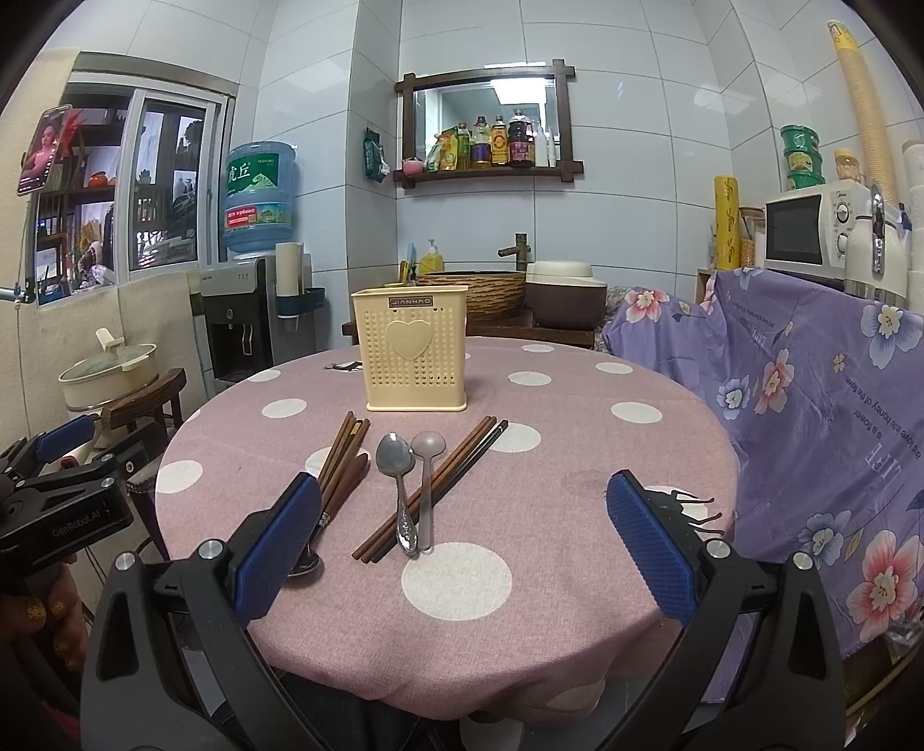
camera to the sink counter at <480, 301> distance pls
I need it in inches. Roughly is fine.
41 inches

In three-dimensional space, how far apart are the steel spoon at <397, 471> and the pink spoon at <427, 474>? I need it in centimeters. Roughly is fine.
3 centimeters

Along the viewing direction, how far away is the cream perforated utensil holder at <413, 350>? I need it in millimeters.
431 millimeters

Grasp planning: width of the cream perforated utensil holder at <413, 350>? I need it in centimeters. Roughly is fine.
13 centimeters

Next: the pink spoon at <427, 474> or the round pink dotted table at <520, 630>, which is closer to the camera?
the round pink dotted table

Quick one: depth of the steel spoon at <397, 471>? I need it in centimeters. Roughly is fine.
32 centimeters

